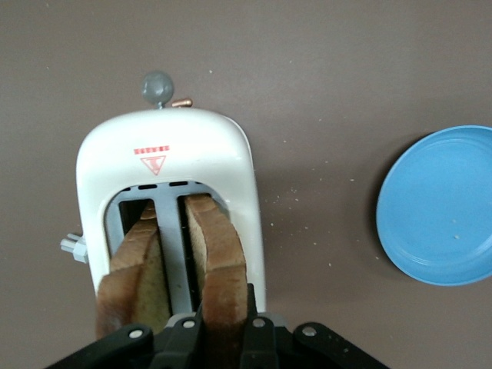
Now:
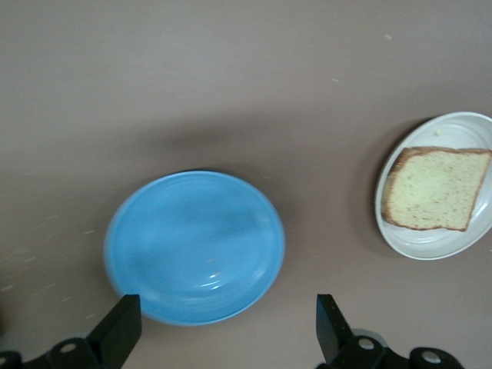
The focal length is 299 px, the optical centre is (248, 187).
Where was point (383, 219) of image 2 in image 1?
out of view
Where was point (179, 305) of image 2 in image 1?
[418, 263]
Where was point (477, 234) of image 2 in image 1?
out of view
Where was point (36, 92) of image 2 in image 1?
[344, 49]
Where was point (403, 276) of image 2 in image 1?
out of view
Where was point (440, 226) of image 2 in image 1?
out of view
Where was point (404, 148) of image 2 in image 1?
out of view
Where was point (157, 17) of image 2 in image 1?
out of view
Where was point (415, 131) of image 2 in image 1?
out of view
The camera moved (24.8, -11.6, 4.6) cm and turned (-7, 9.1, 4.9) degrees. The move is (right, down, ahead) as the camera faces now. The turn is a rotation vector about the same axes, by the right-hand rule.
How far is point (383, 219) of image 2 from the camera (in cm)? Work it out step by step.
In image 1: out of view, so can't triangulate
Estimated depth ≈ 38.9 cm
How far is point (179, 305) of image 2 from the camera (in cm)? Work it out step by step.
In image 1: (418, 263)
Lens distortion: small
With the camera's turn undone = (418, 263) rotated by (7, -9.1, -4.9) degrees = (361, 210)
Shift in x = 361 - 179 = 182 px
Pixels from centre = 361 - 248 = 113 px
Depth = (focal length · move right - pixels from centre · move ahead) / shift = (299 · 24.8 - 113 · 4.6) / 182 = (7415.2 - 519.8) / 182 = 6895.4 / 182 = 37.9 cm
